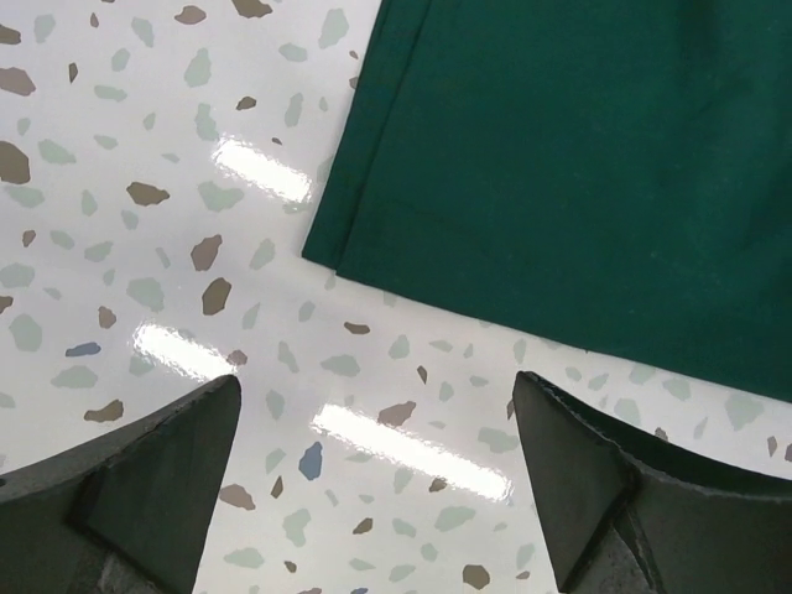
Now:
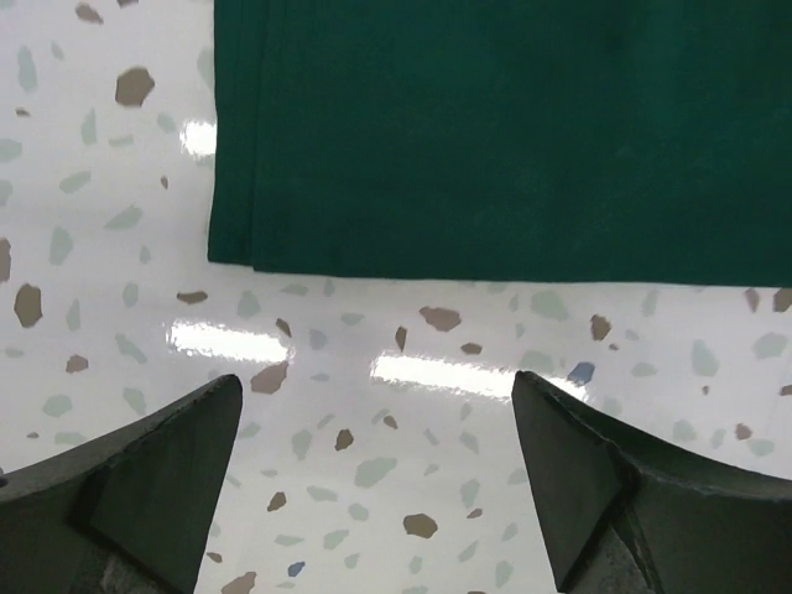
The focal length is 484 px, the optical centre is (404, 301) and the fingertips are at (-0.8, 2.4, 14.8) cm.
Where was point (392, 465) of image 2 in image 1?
[471, 516]
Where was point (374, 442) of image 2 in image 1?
[461, 491]
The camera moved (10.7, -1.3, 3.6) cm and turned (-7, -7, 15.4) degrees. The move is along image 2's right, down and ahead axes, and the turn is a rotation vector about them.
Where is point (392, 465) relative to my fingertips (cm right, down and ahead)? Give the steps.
In image 1: (471, 516)
Lens distortion: small
Corrected for the turn = (471, 516) rotated by (7, 7, -15.4) degrees = (575, 422)
Parallax in x = 575 − 392 = 183 px
Pixels from centre = 575 − 404 = 171 px
Depth = (focal length × move right − pixels from centre × move ahead) ÷ parallax = (484 × 10.7 − 171 × 3.6) ÷ 183 = (5178.8 − 615.6) ÷ 183 = 4563.2 ÷ 183 = 24.9 cm
Right of the camera = (x − centre x) × depth ÷ focal length = (392 − 404) × 24.9 ÷ 484 = -0.6 cm
Down from the camera = (y − centre y) × depth ÷ focal length = (465 − 301) × 24.9 ÷ 484 = 8.4 cm
From the fingertips = (right, down, depth) − fingertips = (-0.6, 8.4, 24.9) − (-0.8, 2.4, 14.8) = (0.2, 6.0, 10.1) cm
Would the fingertips close on that exact spot? no
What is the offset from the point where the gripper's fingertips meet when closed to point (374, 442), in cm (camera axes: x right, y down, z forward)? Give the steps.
In image 1: (461, 491)
Lens distortion: small
Corrected for the turn = (461, 491) rotated by (7, 7, -15.4) degrees = (559, 401)
Parallax in x = 559 − 374 = 185 px
Pixels from centre = 559 − 404 = 155 px
Depth = (focal length × move right − pixels from centre × move ahead) ÷ parallax = (484 × 10.7 − 155 × 3.6) ÷ 185 = (5178.8 − 558) ÷ 185 = 4620.8 ÷ 185 = 25.0 cm
Right of the camera = (x − centre x) × depth ÷ focal length = (374 − 404) × 25.0 ÷ 484 = -1.5 cm
Down from the camera = (y − centre y) × depth ÷ focal length = (442 − 301) × 25.0 ÷ 484 = 7.3 cm
From the fingertips = (right, down, depth) − fingertips = (-1.5, 7.3, 25.0) − (-0.8, 2.4, 14.8) = (-0.7, 4.9, 10.2) cm
Would the fingertips close on that exact spot? no
